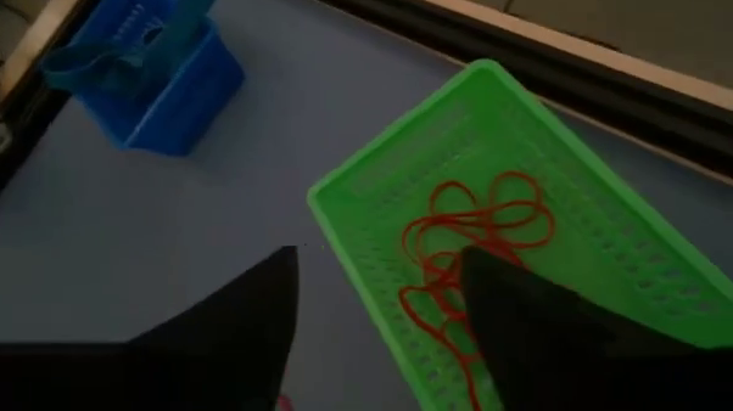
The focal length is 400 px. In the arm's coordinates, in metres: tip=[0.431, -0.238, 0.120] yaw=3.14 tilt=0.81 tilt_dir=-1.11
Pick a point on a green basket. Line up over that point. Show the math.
Green basket: at (587, 180)
Going straight down, the gripper lands at: (463, 296)
Offset right in the picture: about 0.063 m
Offset up in the picture: about 0.040 m
Picture right, in the arm's axes = (cos(yaw), sin(yaw)) = (cos(3.14), sin(3.14)) = (-1.000, 0.002)
Picture up, in the arm's axes = (-sin(yaw), cos(yaw)) = (-0.002, -1.000)
Move = offset right * picture right + offset up * picture up = 0.063 * (-1.000, 0.002) + 0.040 * (-0.002, -1.000) = (-0.063, -0.040) m
Target = tip + move = (0.431, -0.238) + (-0.063, -0.040) = (0.368, -0.278) m
Length of the move = sqrt((-0.063)^2 + (-0.040)^2) = 0.075 m
Lined up already (within 0.02 m)? 0.075 >= 0.02, so no
